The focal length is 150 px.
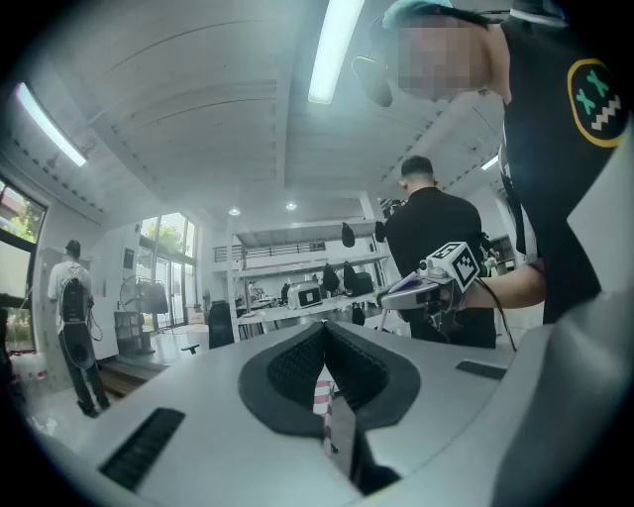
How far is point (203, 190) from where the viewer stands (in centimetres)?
194.3

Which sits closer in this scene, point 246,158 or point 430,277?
point 430,277

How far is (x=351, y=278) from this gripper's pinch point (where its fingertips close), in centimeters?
137.3

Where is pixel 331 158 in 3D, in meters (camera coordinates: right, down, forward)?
(0.188, -1.335, 1.948)

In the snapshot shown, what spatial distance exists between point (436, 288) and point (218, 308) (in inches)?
82.21

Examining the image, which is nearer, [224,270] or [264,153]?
[264,153]

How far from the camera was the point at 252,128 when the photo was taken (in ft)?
4.118

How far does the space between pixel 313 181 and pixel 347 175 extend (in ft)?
1.941

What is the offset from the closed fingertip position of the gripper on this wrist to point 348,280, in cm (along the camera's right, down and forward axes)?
(28.6, 23.6, 132.6)

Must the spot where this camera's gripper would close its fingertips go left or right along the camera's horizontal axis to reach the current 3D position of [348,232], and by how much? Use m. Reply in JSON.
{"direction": "right", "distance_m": 0.309}

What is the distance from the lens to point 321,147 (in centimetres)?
172.2

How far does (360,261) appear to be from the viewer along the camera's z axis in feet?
5.567

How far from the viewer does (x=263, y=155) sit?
1.666m

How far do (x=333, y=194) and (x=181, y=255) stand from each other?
19.976 ft

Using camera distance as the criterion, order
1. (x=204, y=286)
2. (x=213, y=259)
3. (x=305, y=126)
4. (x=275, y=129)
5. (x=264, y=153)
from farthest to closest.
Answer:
(x=213, y=259) → (x=204, y=286) → (x=264, y=153) → (x=305, y=126) → (x=275, y=129)

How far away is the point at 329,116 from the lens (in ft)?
4.237

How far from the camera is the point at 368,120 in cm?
136.6

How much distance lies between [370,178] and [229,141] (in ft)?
7.581

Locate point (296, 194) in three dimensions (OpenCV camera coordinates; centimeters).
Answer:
(-34.9, -92.1, 231.5)

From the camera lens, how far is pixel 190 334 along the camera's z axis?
3269 millimetres

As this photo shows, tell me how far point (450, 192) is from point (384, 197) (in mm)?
2499

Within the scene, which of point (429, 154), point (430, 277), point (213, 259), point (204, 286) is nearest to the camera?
point (430, 277)

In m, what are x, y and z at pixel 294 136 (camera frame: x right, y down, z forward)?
(-0.277, -1.361, 1.493)

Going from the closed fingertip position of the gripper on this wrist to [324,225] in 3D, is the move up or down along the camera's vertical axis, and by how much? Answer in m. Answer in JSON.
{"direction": "up", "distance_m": 0.335}

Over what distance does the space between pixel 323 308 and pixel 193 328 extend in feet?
17.246

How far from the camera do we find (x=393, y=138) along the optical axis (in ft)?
5.359

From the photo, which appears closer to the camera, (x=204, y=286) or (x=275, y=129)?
(x=275, y=129)
